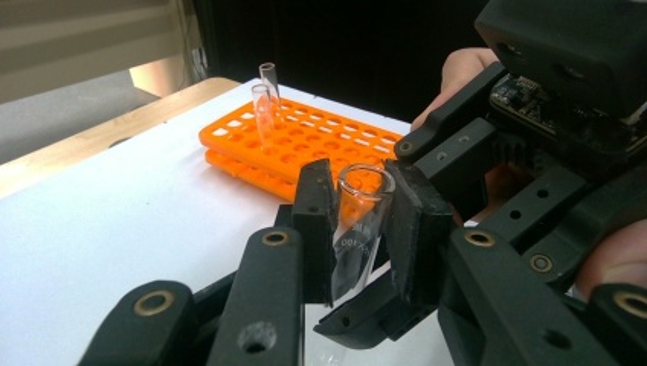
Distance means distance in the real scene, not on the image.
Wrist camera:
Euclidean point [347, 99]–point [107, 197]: 97.6 cm
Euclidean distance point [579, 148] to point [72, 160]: 50.1 cm
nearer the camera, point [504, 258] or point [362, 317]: point [504, 258]
